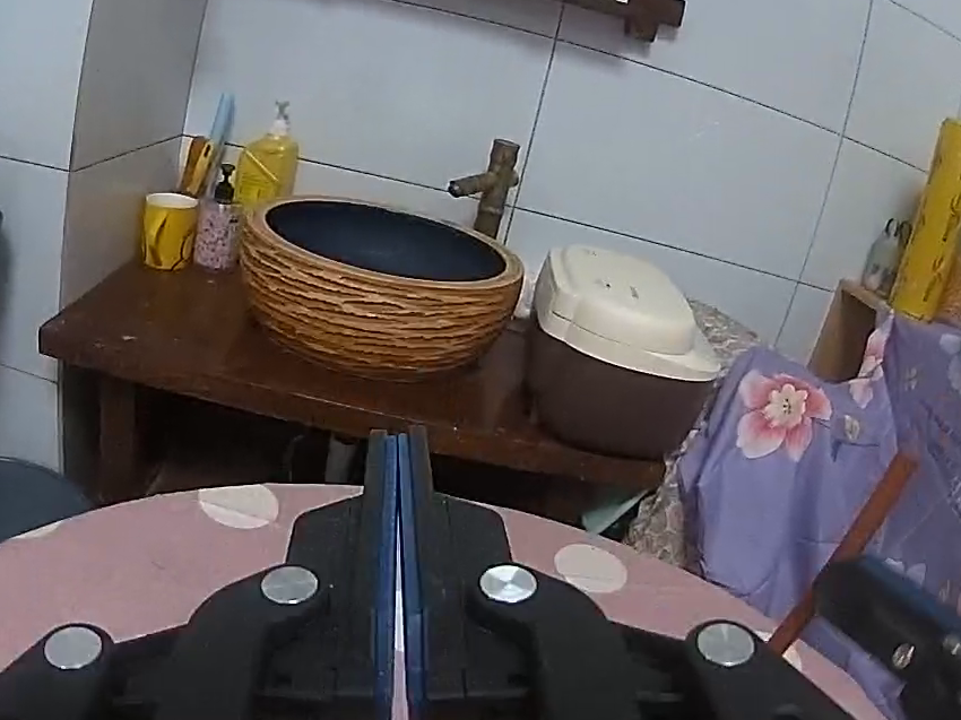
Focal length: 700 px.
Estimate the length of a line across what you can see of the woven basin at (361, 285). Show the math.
Actual span ≈ 34.1 cm
Opposite edges: (243, 260), (507, 321)
Apparent span = sqrt((507 - 243)^2 + (321 - 260)^2) = 271 px
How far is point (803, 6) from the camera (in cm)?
105.5
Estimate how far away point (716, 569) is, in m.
0.741
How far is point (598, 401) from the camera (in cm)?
75.9
